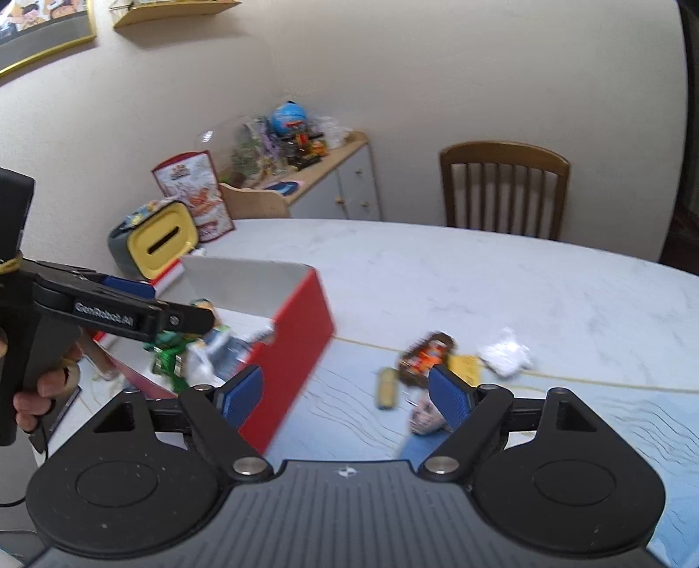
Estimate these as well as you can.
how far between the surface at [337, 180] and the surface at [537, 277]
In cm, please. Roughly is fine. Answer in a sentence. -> I'd say 72 cm.
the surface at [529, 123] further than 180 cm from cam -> no
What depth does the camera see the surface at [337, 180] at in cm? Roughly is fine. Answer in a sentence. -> That's 99 cm.
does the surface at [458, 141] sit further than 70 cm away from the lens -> yes
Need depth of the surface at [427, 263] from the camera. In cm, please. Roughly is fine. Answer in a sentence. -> The surface at [427, 263] sits about 53 cm away.
